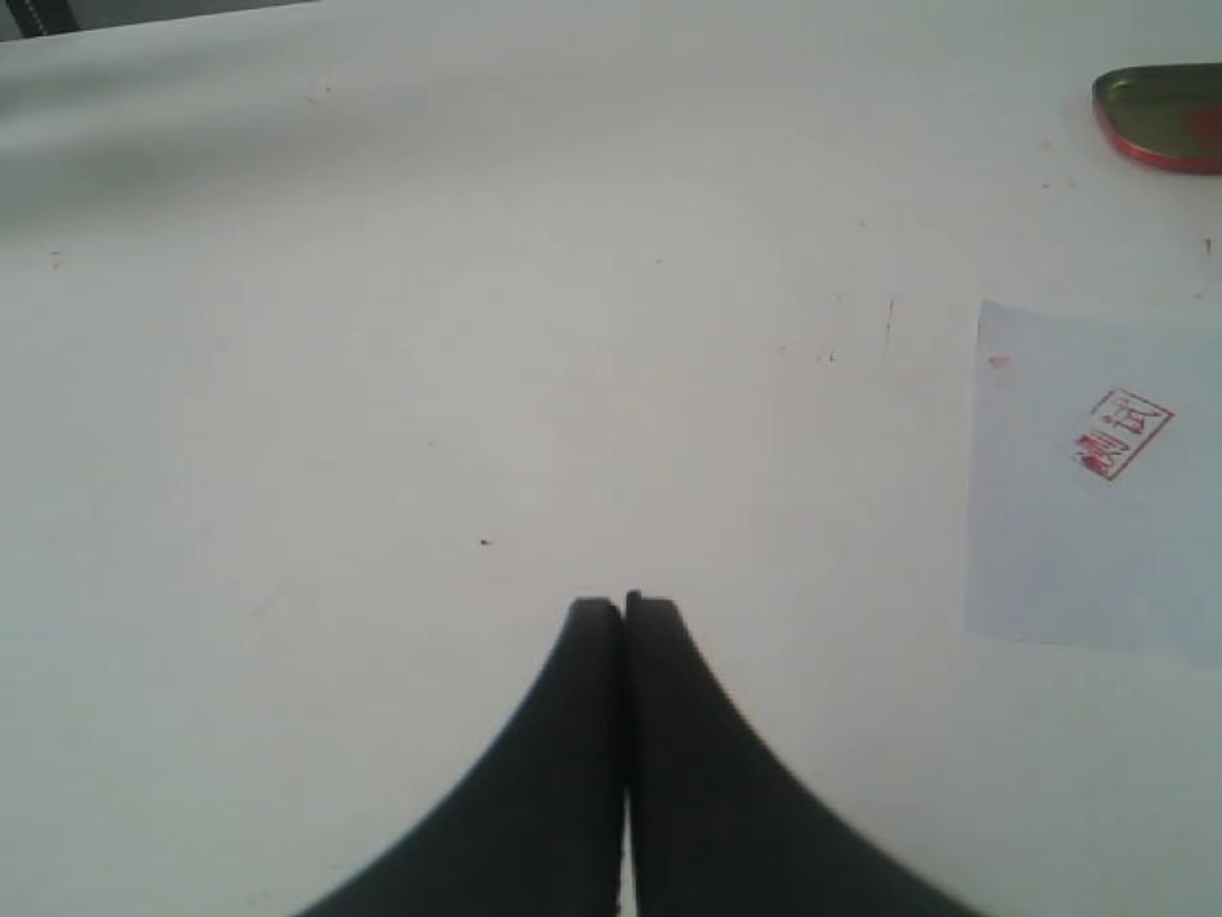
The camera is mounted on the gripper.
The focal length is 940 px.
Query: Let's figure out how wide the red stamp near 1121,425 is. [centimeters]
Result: 1.9 centimeters
